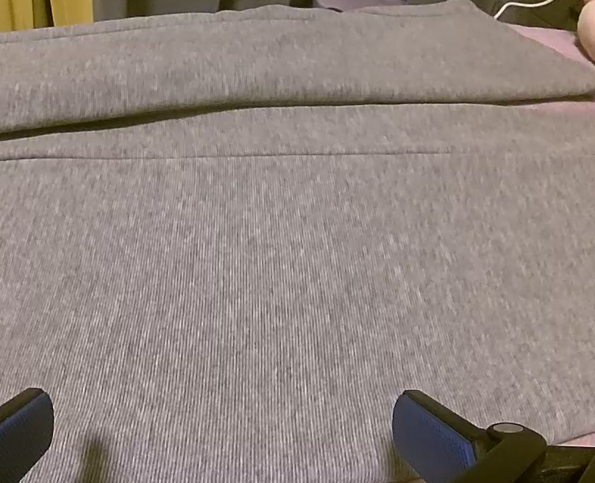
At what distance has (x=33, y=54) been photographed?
15.69 inches

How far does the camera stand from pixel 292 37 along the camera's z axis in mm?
439

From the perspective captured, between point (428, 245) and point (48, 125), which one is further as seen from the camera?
point (48, 125)

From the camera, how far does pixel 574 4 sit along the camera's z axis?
3.576 feet

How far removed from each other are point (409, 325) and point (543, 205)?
13.6cm

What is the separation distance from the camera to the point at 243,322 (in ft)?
0.73

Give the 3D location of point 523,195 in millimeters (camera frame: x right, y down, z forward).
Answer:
(134, -28, 308)

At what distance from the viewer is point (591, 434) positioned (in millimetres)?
199

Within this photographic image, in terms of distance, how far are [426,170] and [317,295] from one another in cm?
11.9

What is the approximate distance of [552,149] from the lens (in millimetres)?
356

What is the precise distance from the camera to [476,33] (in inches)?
20.04

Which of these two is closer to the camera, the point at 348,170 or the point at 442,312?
the point at 442,312

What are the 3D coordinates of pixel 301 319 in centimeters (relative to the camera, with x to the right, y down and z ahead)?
(0.2, 3.2, 22.8)

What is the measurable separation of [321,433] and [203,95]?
0.24 meters

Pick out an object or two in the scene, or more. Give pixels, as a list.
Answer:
- white cable [516, 4]

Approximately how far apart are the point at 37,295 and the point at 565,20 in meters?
1.29

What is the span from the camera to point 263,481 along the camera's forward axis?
0.555 ft

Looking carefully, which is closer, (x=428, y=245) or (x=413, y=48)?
(x=428, y=245)
